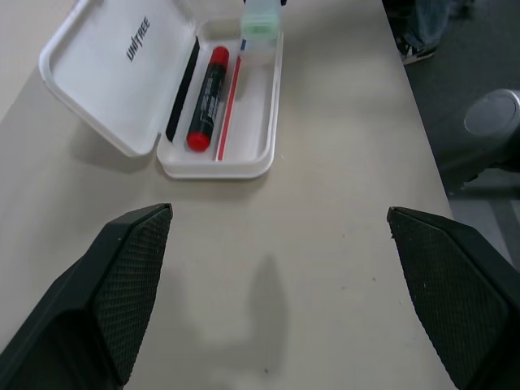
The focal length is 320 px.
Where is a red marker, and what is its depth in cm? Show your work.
Position in the image: (207, 97)
Endpoints: (199, 96), (219, 101)
Size in pixels = √((219 - 199)² + (101 - 96)²) = 21 px
True size ≈ 1.6 cm
Depth = focal length × true size / size in pixels = 320 × 1.6 / 21 = 24.4 cm
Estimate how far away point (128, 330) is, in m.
0.071
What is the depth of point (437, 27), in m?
1.047
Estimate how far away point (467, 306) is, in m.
0.067
